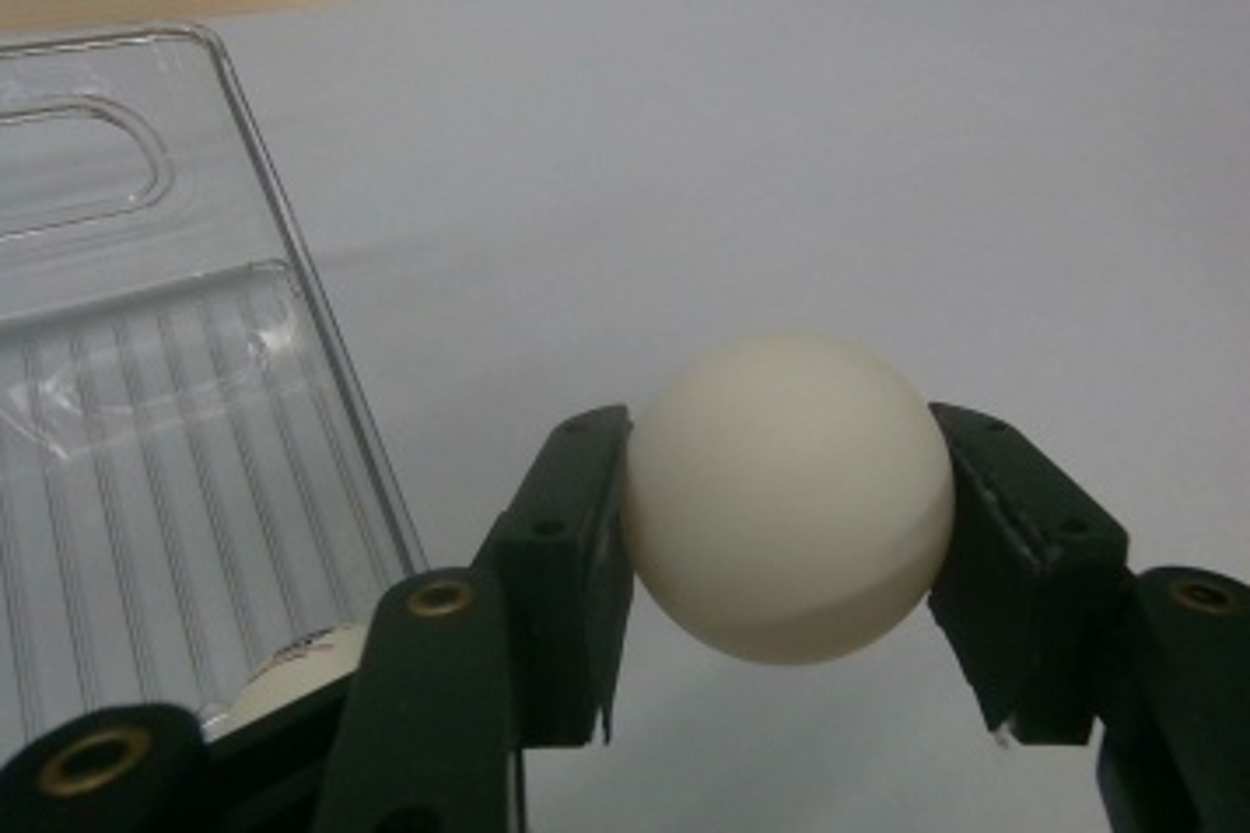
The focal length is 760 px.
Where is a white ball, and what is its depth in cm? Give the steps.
Position in the image: (789, 463)
Opposite edges: (625, 500), (950, 500)
Span in the image = 950 - 625 = 325 px
Physical span ≈ 3.3 cm
Distance = focal length · physical span / span in the image = 760 · 3.3 / 325 = 7.7 cm
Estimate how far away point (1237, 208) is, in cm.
32.2
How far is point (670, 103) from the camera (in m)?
0.290
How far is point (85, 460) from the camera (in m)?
0.186
